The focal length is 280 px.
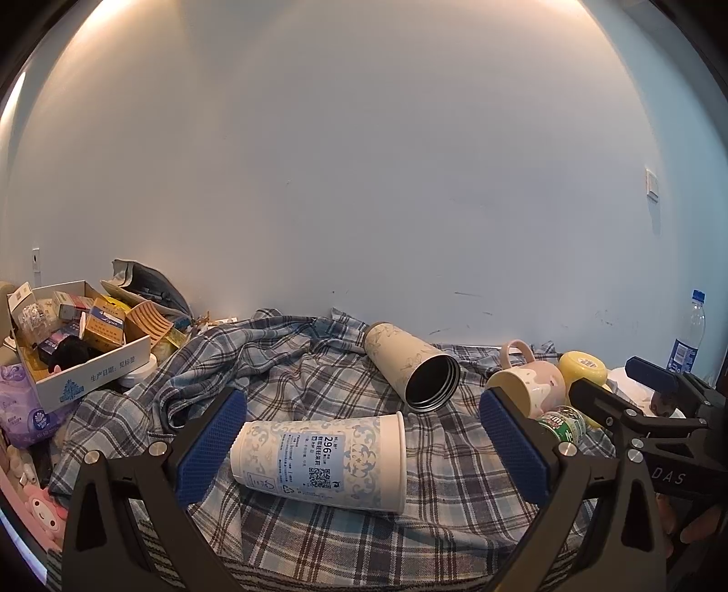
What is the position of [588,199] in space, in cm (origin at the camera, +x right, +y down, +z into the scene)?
(55.0, -26.4, 48.3)

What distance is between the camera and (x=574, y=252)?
0.52 metres

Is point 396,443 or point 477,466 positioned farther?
point 477,466

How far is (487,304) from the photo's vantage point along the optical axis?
55.6cm

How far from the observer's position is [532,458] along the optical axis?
6.4 centimetres

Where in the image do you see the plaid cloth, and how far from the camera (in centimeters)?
[282,364], 40.6 centimeters

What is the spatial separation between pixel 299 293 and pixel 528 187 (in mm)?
534

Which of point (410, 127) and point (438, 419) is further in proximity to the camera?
point (410, 127)

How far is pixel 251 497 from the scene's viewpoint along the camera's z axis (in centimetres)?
19.1

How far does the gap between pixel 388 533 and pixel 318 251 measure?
1.518 feet

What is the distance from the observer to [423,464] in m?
0.25

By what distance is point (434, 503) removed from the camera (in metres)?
0.20

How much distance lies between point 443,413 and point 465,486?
12.1 centimetres

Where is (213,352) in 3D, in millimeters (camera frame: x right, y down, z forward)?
(-186, 55, 309)

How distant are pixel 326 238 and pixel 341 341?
0.19 metres

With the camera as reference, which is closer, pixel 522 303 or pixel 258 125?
pixel 258 125

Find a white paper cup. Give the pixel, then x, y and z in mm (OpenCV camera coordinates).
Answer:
[318, 458], at (-32, 107, 177)

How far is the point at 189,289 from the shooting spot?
1.732 feet

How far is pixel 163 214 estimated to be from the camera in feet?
1.56
